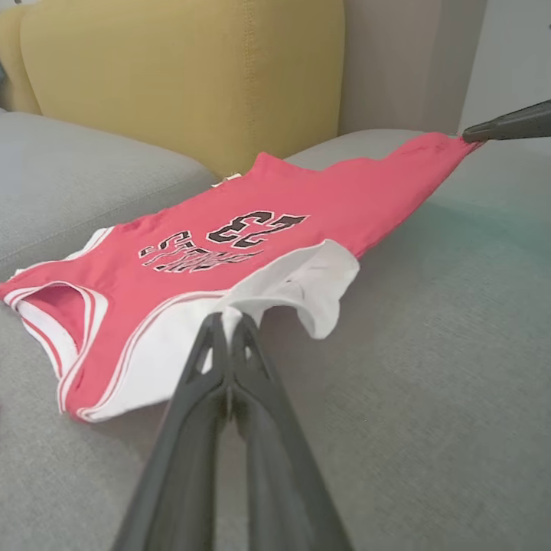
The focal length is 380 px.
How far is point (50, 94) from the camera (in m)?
1.25
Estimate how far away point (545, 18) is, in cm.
70.3
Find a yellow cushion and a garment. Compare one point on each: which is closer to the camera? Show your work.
Yellow cushion: pixel (205, 77), depth ≈ 69.5 cm
Garment: pixel (113, 303), depth ≈ 31.2 cm
Compare the depths: 31.2 < 69.5
Closer to the camera: garment
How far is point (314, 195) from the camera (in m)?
0.43
